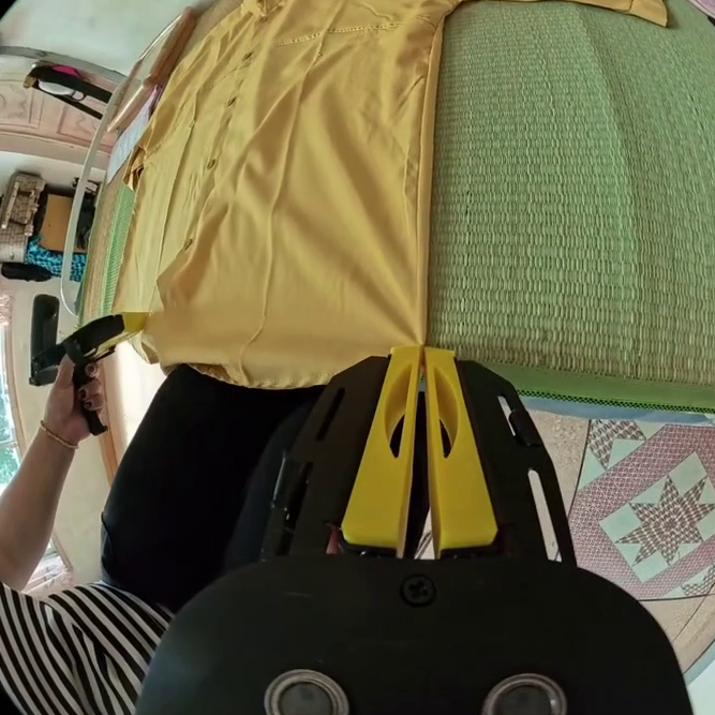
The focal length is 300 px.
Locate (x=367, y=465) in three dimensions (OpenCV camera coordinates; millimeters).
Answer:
(2, 27, 73)

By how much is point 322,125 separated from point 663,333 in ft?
1.19

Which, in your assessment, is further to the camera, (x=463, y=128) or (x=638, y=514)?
(x=638, y=514)

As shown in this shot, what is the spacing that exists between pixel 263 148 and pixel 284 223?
128 millimetres

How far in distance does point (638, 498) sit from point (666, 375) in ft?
2.67

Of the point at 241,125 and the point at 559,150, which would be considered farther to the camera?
the point at 241,125

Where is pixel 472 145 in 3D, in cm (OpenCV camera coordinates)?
(8.5, -17.4, 19.5)

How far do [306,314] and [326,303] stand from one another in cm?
2.4

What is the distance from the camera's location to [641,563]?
51.5 cm

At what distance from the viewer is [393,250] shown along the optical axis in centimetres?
22.7

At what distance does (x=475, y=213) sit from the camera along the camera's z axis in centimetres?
19.6

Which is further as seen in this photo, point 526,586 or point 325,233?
point 325,233

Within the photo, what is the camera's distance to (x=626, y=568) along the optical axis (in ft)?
1.79

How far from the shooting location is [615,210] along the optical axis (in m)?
0.14

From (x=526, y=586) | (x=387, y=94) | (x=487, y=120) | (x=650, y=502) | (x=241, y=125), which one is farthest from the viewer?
(x=650, y=502)

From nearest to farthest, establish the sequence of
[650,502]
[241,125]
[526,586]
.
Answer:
[526,586] < [241,125] < [650,502]

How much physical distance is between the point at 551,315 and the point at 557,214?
75mm

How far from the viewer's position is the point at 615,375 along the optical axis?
0.15m

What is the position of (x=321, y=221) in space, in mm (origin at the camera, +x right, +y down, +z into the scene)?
(-37, -126, 265)

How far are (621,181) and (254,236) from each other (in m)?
0.34

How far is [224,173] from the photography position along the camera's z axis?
0.35 m

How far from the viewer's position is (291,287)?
11.14 inches

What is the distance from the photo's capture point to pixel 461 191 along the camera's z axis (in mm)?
201
